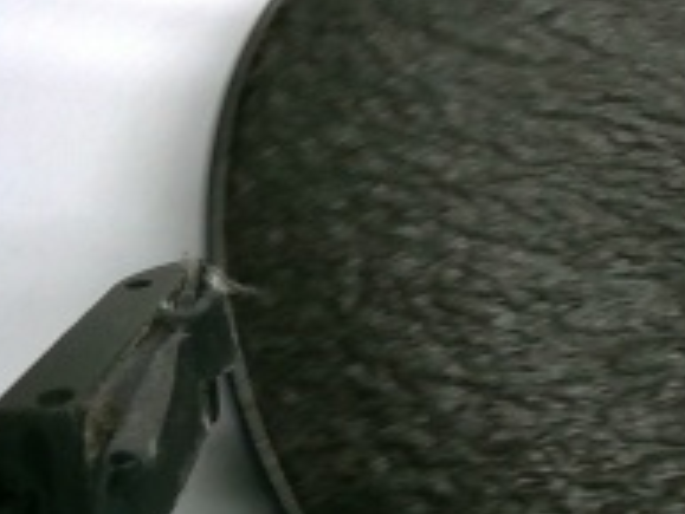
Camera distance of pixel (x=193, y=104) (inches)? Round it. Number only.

6

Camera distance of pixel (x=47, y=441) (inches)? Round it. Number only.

3

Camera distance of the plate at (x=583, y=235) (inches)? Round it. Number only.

6

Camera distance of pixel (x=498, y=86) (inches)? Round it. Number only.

7

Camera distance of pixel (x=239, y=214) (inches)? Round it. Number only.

5

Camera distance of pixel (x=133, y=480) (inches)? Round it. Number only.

3

